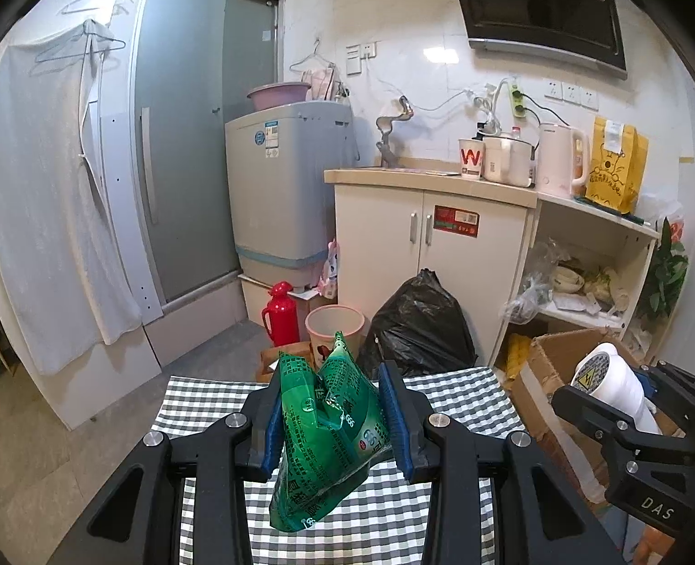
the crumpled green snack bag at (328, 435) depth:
7.5 cm.
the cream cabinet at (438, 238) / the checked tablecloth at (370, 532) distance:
82.3 cm.
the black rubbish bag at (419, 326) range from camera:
87.2 cm.
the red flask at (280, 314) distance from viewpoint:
109.0 cm.
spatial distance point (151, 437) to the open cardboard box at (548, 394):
40.9 cm.
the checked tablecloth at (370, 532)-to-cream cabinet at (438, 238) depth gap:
66.1 cm.
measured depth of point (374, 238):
101.2 cm.
